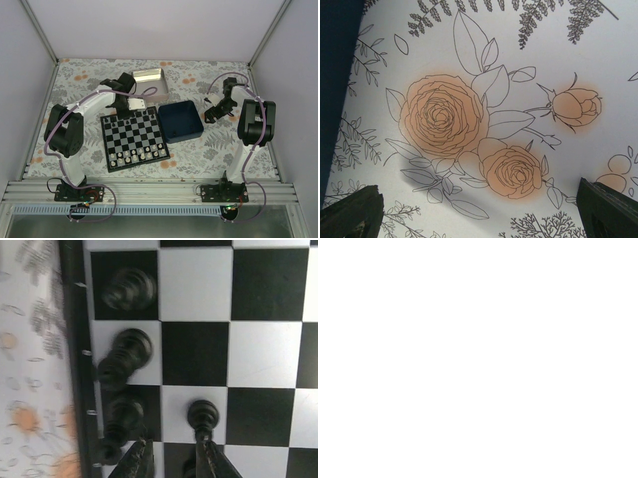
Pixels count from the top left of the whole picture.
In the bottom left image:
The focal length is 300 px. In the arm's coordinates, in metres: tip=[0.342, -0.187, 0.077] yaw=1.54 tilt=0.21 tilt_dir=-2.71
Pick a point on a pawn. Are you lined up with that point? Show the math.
Pawn: at (204, 414)
Spot straight below the gripper: (184, 392)
Gap right in the picture ~ 0.009 m
Gap up in the picture ~ -0.009 m
Picture right, in the arm's axes = (cos(yaw), sin(yaw)) = (cos(1.54), sin(1.54)) = (0.031, 1.000)
Picture up, in the arm's axes = (-sin(yaw), cos(yaw)) = (-1.000, 0.031)
Move = gap right * picture right + gap up * picture up = 0.009 * (0.031, 1.000) + (-0.009) * (-1.000, 0.031) = (0.009, 0.009) m
New position = tip + move = (0.342, -0.187) + (0.009, 0.009) = (0.351, -0.178) m
Length of the move = sqrt(0.009**2 + 0.009**2) = 0.013 m
Lined up (within 0.02 m)? 0.013 < 0.02, so yes
